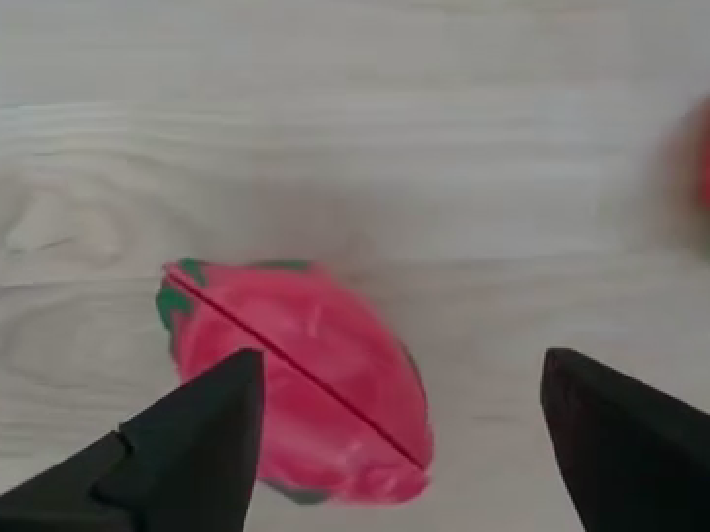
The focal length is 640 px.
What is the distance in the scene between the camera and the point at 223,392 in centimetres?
8.7

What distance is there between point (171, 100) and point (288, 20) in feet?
0.121

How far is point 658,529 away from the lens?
0.239ft

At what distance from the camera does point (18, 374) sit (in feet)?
0.558

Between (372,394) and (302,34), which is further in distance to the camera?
(302,34)

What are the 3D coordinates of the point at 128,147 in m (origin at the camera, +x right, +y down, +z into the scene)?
(-0.059, -0.031, 0.165)

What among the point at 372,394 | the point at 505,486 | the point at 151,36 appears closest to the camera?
the point at 372,394

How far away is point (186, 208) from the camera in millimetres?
168

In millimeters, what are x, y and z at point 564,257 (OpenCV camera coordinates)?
(59, -2, 179)

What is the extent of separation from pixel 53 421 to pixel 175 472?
0.126m

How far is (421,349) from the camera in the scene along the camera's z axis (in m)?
0.179

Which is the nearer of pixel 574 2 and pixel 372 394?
pixel 372 394

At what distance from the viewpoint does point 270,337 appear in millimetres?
129

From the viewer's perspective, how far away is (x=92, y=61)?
0.530 feet

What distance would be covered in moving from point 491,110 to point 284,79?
0.056 metres

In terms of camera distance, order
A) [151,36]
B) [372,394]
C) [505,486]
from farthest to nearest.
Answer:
[505,486] > [151,36] > [372,394]

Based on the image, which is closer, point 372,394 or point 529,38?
point 372,394

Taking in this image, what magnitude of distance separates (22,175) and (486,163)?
4.84 inches

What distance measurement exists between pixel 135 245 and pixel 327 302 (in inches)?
2.49

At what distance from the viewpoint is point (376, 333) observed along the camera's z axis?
142 millimetres

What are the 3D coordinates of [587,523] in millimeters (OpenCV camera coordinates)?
(33, 37, 91)

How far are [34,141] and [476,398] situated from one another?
0.455ft

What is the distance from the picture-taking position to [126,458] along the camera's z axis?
67 mm
